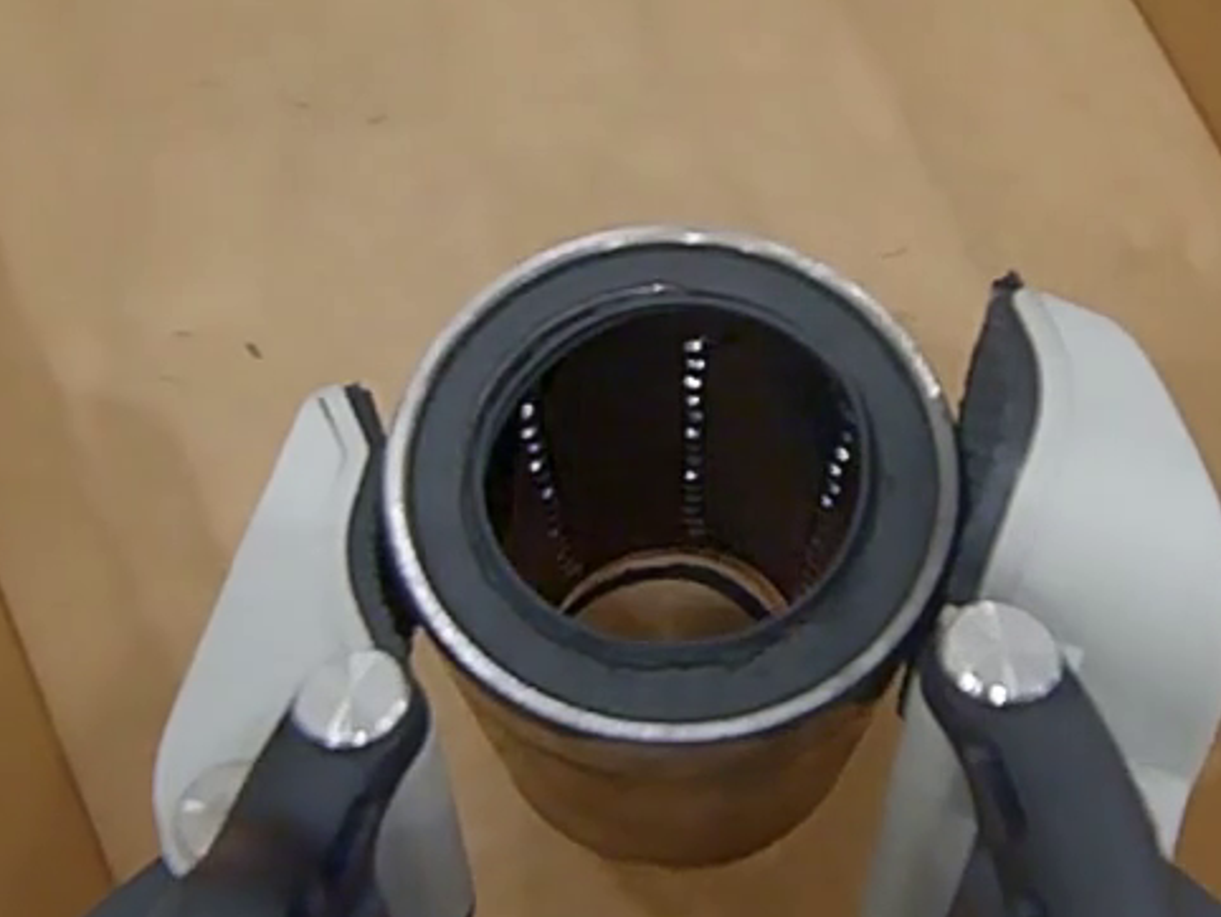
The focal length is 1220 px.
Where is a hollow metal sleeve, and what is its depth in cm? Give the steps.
Position in the image: (672, 672)
Edge pixels: (457, 672), (933, 377)
Span in pixels = sqrt((933 - 457)^2 + (672 - 377)^2) = 560 px
Actual span: about 4.9 cm
Distance = focal length * actual span / span in pixels = 1220 * 4.9 / 560 = 10.7 cm
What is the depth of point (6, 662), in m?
0.175
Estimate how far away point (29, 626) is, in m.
0.180
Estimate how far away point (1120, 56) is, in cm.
19.2
